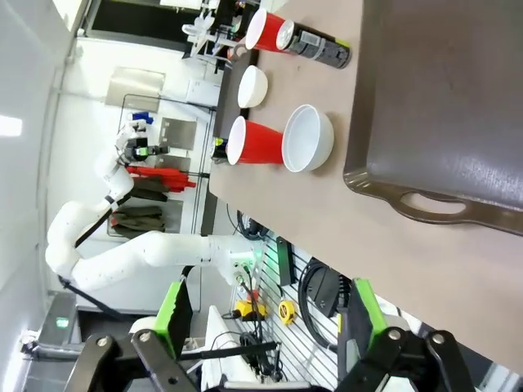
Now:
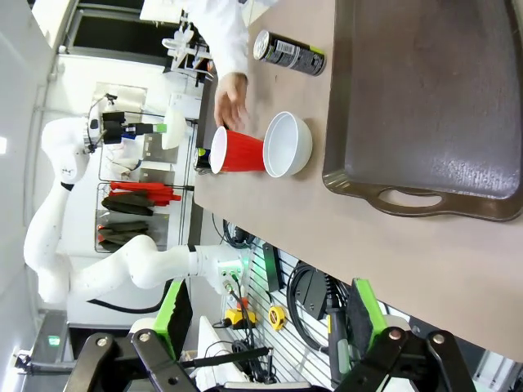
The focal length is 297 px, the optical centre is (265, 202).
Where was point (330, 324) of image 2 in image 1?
[340, 323]
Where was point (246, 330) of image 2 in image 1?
[255, 322]
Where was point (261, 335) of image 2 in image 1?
[270, 328]
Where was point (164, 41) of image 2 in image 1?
[184, 27]
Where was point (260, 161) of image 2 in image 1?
[278, 154]
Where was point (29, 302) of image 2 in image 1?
[38, 283]
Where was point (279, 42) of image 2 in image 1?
[303, 32]
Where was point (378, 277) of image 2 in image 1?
[395, 282]
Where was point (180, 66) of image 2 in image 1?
[199, 52]
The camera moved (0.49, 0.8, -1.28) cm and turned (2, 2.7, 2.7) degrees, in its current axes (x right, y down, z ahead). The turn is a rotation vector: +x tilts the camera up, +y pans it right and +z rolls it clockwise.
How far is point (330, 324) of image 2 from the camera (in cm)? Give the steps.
Same point in image 1: (340, 323)
Lens distortion: too large to triangulate
Estimated depth ≈ 55.3 cm
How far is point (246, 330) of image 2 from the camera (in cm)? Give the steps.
Same point in image 1: (255, 322)
Lens distortion: too large to triangulate
Estimated depth ≈ 90.5 cm
